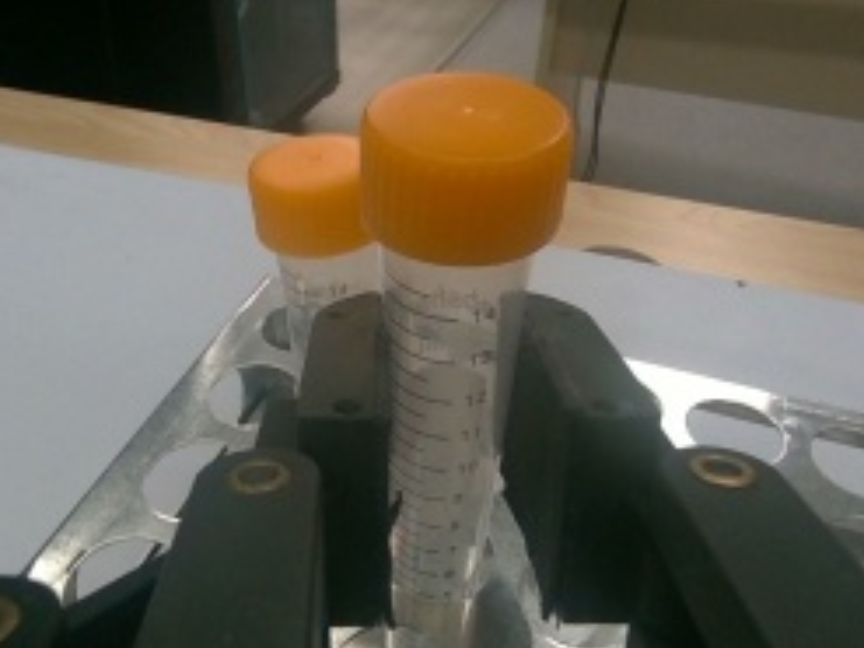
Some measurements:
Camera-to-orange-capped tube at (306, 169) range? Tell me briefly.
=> Looks like 11.4 centimetres.
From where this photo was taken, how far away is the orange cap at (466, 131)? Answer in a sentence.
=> It's about 6.8 centimetres away.
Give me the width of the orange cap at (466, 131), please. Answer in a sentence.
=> That'd be about 1.9 centimetres.
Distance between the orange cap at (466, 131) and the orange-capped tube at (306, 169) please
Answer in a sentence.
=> I get 5.0 centimetres.
